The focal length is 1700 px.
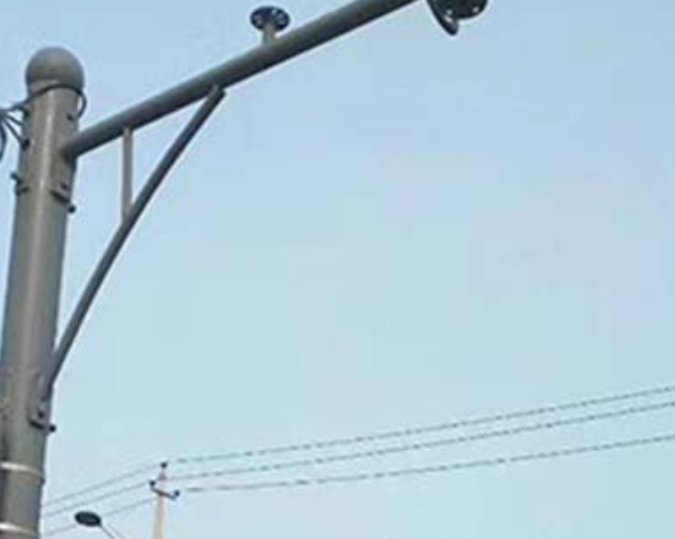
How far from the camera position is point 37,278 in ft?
19.4

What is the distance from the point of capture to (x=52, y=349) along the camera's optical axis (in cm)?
583

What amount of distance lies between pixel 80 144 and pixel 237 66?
66cm

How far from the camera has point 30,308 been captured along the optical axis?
19.2ft

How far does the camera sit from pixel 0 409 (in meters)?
5.58

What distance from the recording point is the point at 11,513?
18.0 ft

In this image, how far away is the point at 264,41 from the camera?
6.37 metres

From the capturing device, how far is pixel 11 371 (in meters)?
5.75

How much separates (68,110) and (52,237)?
1.74ft

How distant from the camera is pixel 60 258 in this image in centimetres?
602

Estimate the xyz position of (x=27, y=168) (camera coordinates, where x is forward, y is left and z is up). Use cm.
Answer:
(613, 112, 36)

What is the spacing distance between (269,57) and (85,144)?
0.75m

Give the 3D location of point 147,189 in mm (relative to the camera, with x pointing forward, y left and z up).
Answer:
(6110, 684, 286)

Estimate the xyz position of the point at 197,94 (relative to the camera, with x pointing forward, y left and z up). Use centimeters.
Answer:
(637, 53, 65)

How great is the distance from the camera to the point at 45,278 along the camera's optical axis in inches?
233

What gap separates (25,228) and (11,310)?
31cm
